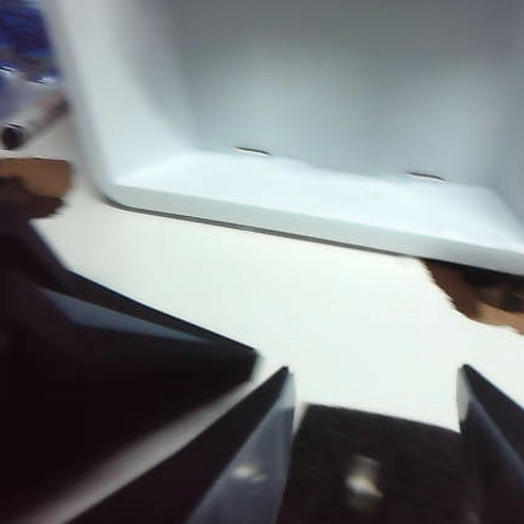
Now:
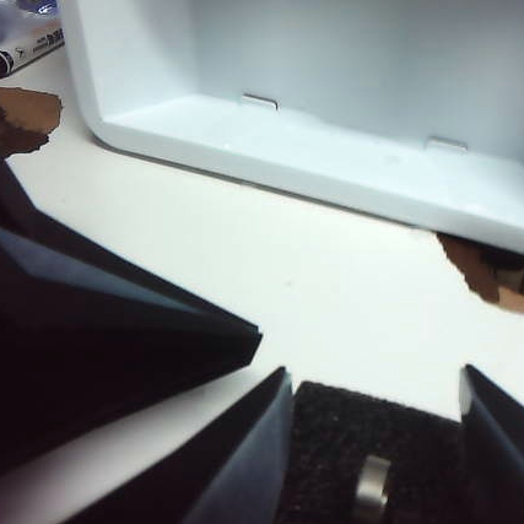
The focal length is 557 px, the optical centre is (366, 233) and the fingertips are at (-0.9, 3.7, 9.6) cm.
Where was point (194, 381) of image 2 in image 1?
[207, 398]
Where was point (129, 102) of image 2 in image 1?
[135, 164]
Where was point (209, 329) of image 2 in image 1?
[218, 355]
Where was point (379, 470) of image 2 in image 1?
[370, 468]
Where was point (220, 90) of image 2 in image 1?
[215, 146]
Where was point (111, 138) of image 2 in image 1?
[122, 197]
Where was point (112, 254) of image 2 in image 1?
[135, 302]
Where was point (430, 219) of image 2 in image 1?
[415, 247]
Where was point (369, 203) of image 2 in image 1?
[359, 237]
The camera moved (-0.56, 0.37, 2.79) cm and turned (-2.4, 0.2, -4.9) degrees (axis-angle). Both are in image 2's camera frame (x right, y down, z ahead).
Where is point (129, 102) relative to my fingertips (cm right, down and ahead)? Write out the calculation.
Same point in image 1: (135, 164)
Lens distortion: small
Without the rotation = (135, 164) rotated by (2.4, -0.2, 4.9) degrees = (139, 120)
Shift in y = 120 - 102 = 18 px
Pixels from centre = 120 - 233 = -113 px
Depth = (focal length * move down - pixels from centre * move ahead) / shift = (557 * 0.37 - (-113) * 2.79) / 18 = (206.09 - (-315.27)) / 18 = 521.36 / 18 = 29.0 cm
Right of the camera = (x - centre x) * depth / focal length = (129 - 366) * 29.0 / 557 = -12.3 cm
Down from the camera = (y - centre y) * depth / focal length = (102 - 233) * 29.0 / 557 = -6.8 cm
From the fingertips = (right, down, depth) - fingertips = (-12.3, -6.8, 29.0) - (-0.9, 3.7, 9.6) = (-11.4, -10.5, 19.4) cm
Is that point where the fingertips would close? no
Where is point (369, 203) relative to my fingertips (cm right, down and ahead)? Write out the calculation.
Same point in image 1: (359, 237)
Lens distortion: small
Without the rotation = (359, 237) rotated by (2.4, -0.2, 4.9) degrees = (358, 213)
Shift in x = 358 - 369 = -11 px
Pixels from centre = 358 - 366 = -8 px
Depth = (focal length * move right - pixels from centre * move ahead) / shift = (557 * (-0.56) - (-8) * 2.79) / (-11) = (-311.92 - (-22.32)) / (-11) = -289.6 / (-11) = 26.3 cm
Right of the camera = (x - centre x) * depth / focal length = (369 - 366) * 26.3 / 557 = 0.1 cm
Down from the camera = (y - centre y) * depth / focal length = (203 - 233) * 26.3 / 557 = -1.4 cm
From the fingertips = (right, down, depth) - fingertips = (0.1, -1.4, 26.3) - (-0.9, 3.7, 9.6) = (1.0, -5.1, 16.7) cm
Is that point where the fingertips would close? no
